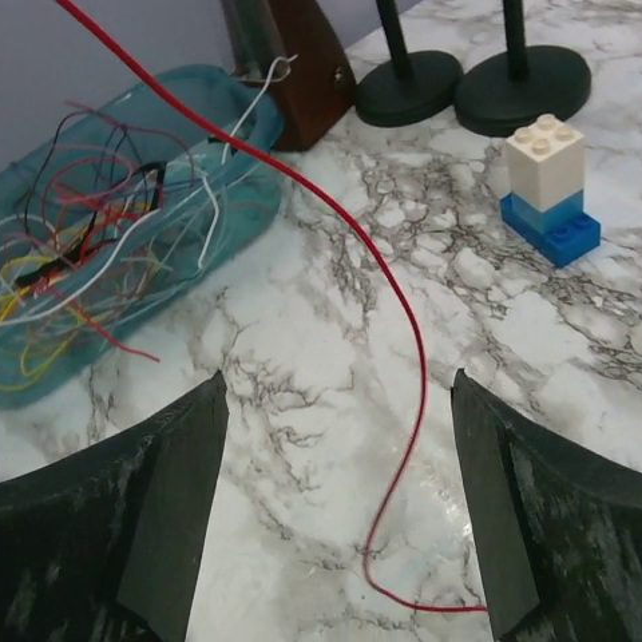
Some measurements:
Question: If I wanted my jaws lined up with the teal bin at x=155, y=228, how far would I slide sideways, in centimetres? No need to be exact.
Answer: 13cm left

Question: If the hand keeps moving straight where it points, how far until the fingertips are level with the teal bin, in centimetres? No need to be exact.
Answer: 21cm

